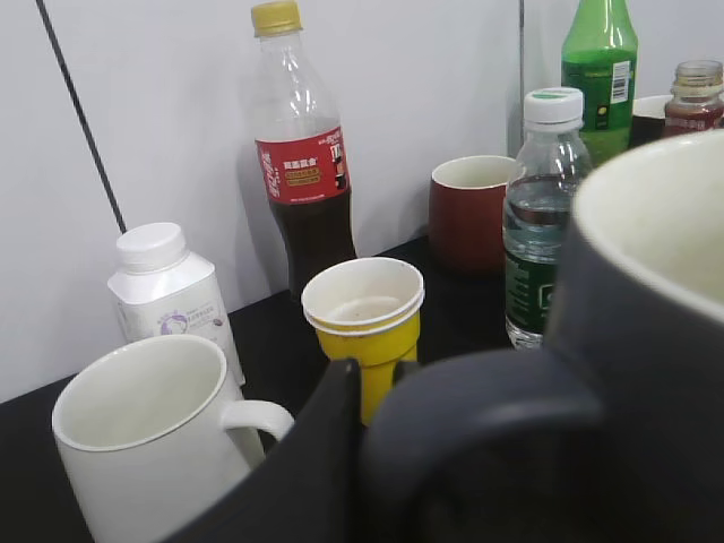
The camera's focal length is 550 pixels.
Give me the depth of the spot at pixel <596, 36>. Give it in m. Return JSON.
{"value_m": 0.465}
Give me the depth of the spot at pixel <68, 143>. Give it in m. Return JSON.
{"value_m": 0.371}
Give me the depth of the spot at pixel <178, 61>. Give it in m. Return JSON.
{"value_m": 0.389}
Give me the depth of the spot at pixel <382, 77>. Give it in m. Return JSON.
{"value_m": 0.476}
Give me the depth of the spot at pixel <608, 129>. Give it in m. Return JSON.
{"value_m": 0.484}
Give me the depth of the spot at pixel <40, 127>. Give it in m. Return JSON.
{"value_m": 0.360}
In this picture, how far from the camera is the spot at pixel <541, 117> in m? Return JSON.
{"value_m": 0.303}
